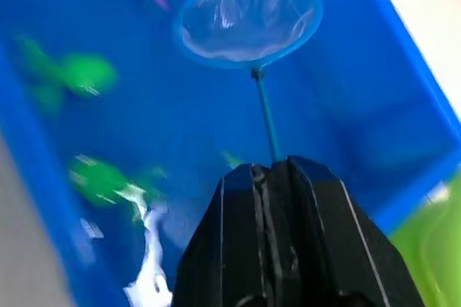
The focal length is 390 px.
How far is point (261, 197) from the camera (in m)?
0.075
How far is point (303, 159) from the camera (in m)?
0.086
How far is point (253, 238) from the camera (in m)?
0.063
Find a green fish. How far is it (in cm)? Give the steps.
Pixel: (86, 75)
Endpoints: (38, 75), (104, 59)
Span in the image = √((104 − 38)² + (75 − 59)²) = 68 px
Real span ≈ 3.0 cm
Distance from the camera = focal length × real span ÷ span in the image = 390 × 3.0 ÷ 68 = 17.2 cm
